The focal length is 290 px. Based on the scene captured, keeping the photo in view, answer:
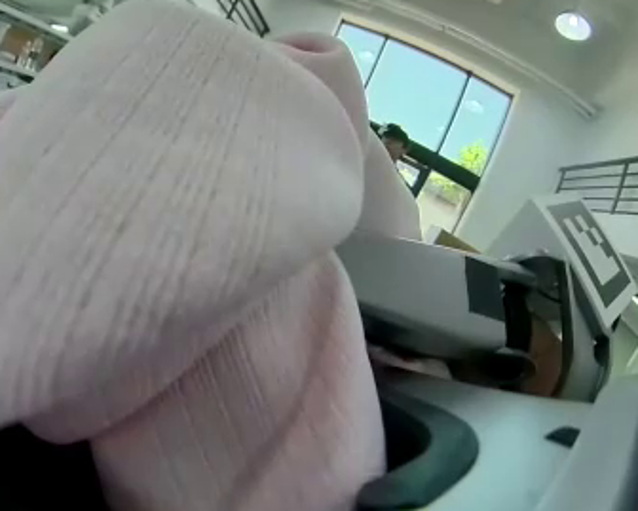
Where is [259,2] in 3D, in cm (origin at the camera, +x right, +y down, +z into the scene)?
(-71.8, -446.6, 394.7)

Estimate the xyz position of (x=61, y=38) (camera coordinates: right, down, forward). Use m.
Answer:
(-2.124, -1.950, 1.403)

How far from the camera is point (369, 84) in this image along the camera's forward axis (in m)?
4.987

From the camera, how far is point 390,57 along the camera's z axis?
489.9 centimetres

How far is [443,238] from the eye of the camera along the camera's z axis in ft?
12.450

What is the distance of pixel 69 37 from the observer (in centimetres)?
141.1

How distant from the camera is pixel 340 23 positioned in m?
4.691

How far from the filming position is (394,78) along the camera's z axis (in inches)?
195.67

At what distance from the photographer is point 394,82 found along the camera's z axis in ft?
16.353

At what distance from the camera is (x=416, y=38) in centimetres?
462.9

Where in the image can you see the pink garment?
(177, 297)

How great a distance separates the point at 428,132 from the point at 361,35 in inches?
87.39
